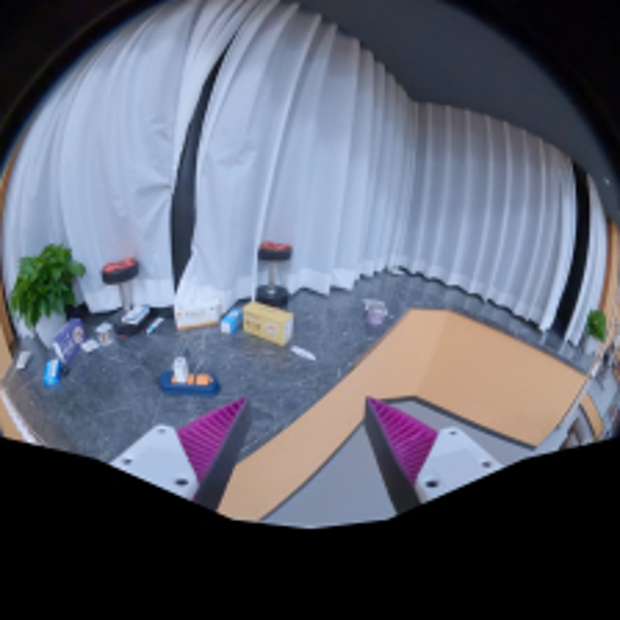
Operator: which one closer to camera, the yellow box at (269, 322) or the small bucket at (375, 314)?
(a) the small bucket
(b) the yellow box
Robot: (b) the yellow box
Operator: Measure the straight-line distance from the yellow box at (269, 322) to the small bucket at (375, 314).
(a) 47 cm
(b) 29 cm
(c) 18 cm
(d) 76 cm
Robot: (a) 47 cm
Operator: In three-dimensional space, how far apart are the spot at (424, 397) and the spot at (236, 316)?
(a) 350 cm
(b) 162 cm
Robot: (b) 162 cm
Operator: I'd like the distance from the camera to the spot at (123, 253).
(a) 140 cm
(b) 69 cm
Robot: (b) 69 cm
